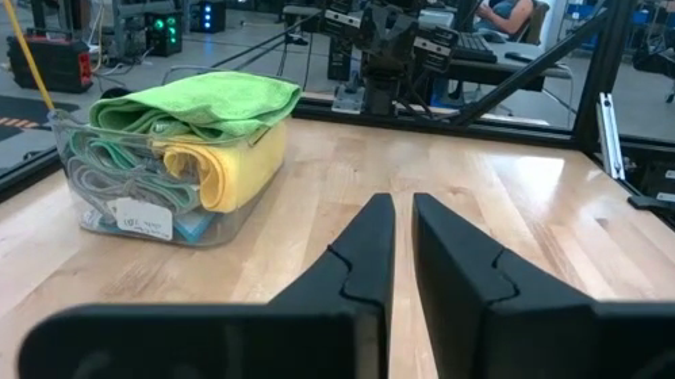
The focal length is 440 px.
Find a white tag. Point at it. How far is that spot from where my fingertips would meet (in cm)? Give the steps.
Where the fingertips would meet: pixel (403, 215), depth ≈ 11.0 cm
White tag: pixel (141, 217), depth ≈ 38.4 cm
Ahead = object depth - fingertip depth = 38.4 - 11.0 = 27.4 cm
Right of the fingertips ≈ -20.6 cm
Down from the fingertips ≈ 5.0 cm
Distance = √(ahead² + right² + down²) = √(27.4² + (-20.6)² + 5.0²) = 34.6 cm
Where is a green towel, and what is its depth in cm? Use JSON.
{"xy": [163, 110], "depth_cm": 35.2}
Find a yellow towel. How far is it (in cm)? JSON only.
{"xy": [238, 168], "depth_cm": 38.6}
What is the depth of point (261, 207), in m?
0.47
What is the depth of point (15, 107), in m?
2.98
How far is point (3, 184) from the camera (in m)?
0.44
